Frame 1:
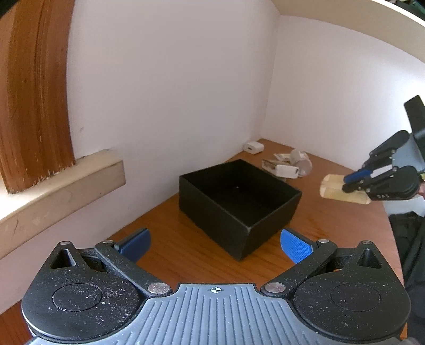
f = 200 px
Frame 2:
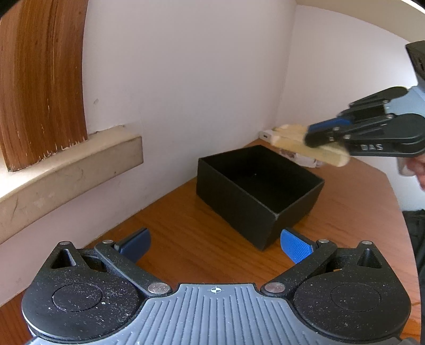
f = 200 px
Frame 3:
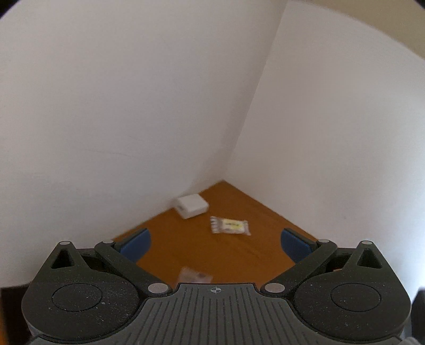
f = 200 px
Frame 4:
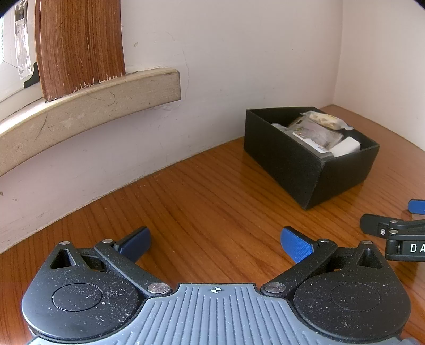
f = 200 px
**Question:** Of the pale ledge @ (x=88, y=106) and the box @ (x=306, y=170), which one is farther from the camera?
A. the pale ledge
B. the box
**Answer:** B

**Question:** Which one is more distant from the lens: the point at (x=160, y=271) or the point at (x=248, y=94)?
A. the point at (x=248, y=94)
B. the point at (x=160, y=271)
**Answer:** A

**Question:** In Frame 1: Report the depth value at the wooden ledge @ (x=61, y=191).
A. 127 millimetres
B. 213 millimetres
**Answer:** A

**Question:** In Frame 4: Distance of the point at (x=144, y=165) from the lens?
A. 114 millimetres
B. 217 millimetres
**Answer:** B

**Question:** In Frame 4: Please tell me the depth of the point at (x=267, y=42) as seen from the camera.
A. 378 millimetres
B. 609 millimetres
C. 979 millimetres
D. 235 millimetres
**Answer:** D

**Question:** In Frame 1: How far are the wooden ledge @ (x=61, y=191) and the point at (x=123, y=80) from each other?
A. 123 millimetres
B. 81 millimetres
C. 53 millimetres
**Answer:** A

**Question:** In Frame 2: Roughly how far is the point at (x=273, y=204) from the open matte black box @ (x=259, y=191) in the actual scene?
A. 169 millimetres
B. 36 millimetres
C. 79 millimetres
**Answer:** B

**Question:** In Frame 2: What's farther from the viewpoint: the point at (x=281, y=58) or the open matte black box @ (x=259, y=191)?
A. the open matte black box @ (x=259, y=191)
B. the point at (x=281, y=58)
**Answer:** B

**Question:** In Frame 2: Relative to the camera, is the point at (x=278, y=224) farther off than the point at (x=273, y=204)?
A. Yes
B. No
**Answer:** B

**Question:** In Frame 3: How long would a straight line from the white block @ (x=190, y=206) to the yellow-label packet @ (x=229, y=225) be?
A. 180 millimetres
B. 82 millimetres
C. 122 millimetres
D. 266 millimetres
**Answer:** B

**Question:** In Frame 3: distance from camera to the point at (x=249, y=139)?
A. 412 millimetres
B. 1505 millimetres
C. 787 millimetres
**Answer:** A

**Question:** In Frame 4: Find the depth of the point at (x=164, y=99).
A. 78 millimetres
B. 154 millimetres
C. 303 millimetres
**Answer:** B

